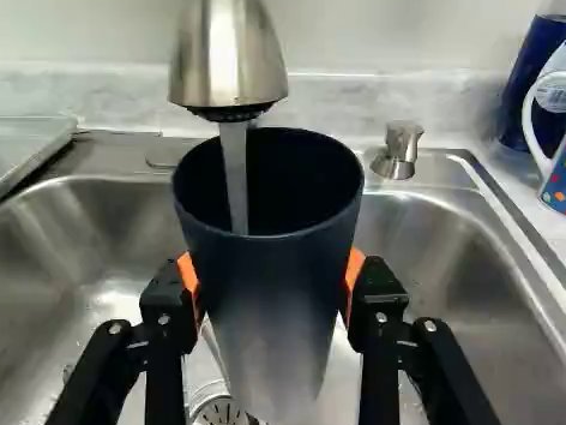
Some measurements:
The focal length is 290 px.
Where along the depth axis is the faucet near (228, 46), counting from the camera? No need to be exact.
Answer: 11 cm
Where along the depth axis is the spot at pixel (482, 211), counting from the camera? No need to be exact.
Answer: 31 cm
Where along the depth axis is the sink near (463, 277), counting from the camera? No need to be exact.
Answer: 31 cm
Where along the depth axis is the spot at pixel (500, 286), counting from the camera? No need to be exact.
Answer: 27 cm
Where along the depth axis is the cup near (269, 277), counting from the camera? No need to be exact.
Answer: 10 cm
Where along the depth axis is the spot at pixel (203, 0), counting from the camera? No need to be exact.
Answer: 11 cm
